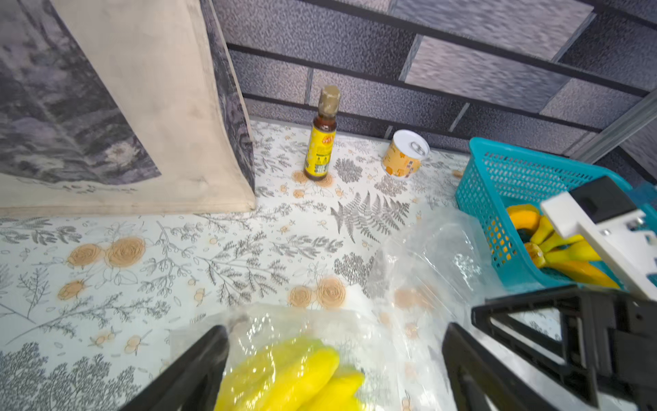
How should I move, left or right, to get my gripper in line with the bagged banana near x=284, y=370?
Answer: Left
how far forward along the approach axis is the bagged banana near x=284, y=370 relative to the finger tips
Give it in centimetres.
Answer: 5.8 cm
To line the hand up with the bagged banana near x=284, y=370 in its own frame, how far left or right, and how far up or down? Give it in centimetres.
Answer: Left 4.2 cm, down 12.7 cm
